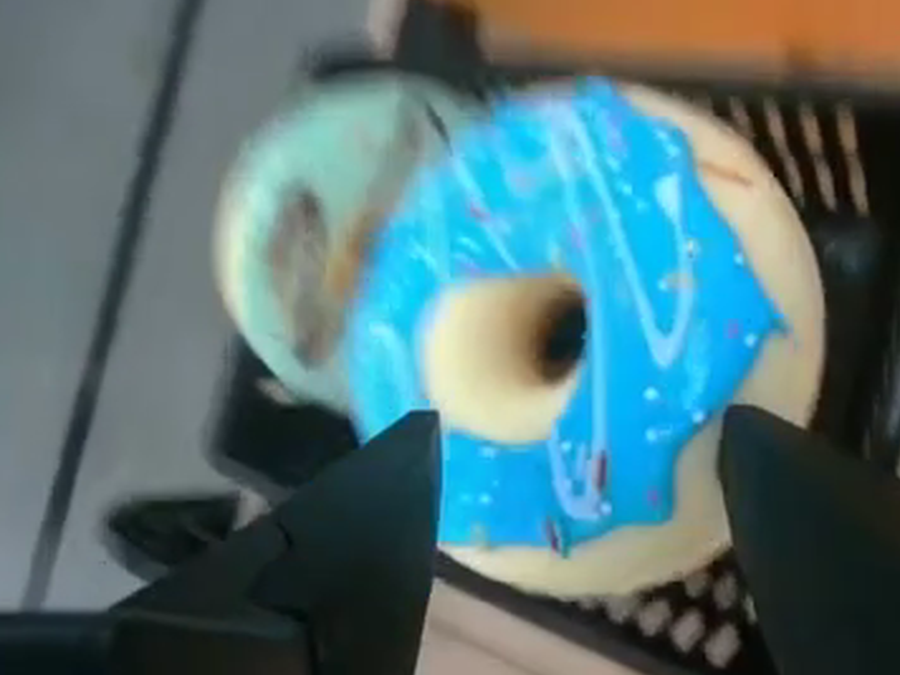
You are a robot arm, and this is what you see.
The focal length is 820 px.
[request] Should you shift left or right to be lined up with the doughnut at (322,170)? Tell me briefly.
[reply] For the doughnut at (322,170), it's left.
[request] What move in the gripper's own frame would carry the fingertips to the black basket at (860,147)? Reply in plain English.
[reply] To get to the black basket: 5.5 cm to the right, 2.9 cm up and 5.9 cm forward.
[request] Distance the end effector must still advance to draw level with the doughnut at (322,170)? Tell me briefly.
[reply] 8.2 cm in the pointing direction.
